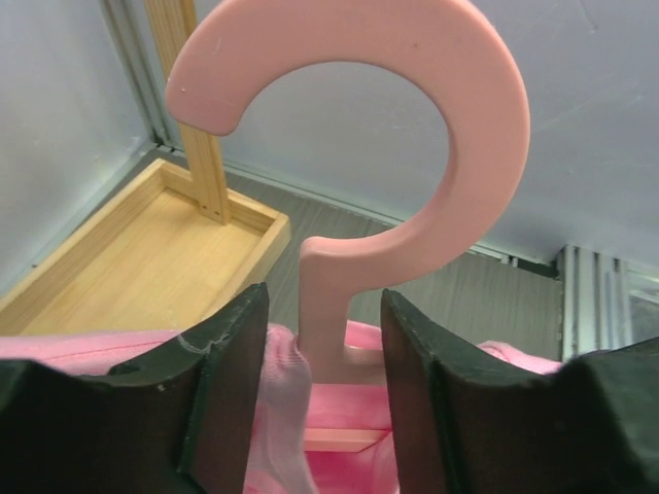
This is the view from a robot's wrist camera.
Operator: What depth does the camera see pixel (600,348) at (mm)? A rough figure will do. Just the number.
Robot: 530
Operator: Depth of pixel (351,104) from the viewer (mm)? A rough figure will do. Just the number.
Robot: 564
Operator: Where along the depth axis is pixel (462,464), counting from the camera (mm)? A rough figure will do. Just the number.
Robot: 66
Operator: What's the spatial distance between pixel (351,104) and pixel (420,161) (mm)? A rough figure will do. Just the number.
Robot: 130
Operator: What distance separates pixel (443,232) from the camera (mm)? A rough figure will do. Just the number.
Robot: 96
